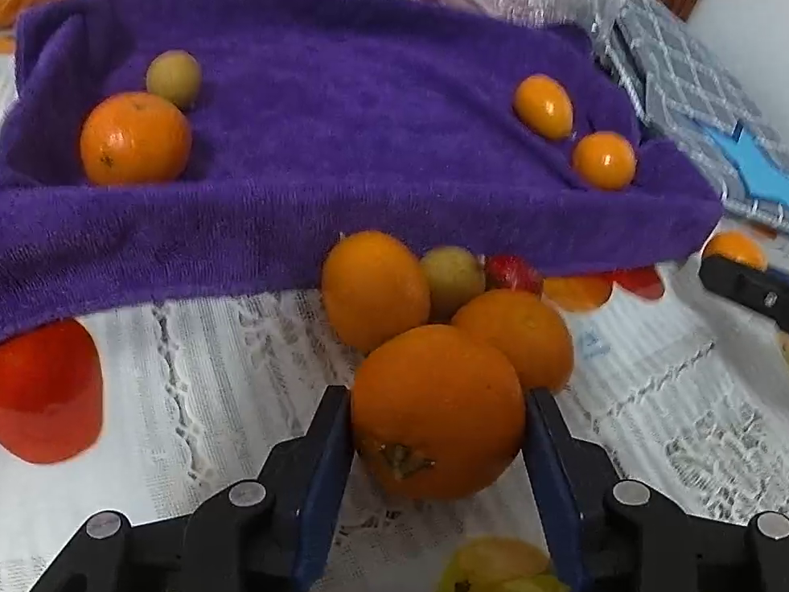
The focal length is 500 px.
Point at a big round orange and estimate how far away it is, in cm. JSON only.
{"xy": [438, 410], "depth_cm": 10.2}
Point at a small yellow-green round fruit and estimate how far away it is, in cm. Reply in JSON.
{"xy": [174, 72], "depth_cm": 18.0}
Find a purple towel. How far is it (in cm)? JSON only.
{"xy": [345, 113], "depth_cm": 23.2}
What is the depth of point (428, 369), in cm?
10.6
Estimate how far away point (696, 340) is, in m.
0.212
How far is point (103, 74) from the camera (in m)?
0.188
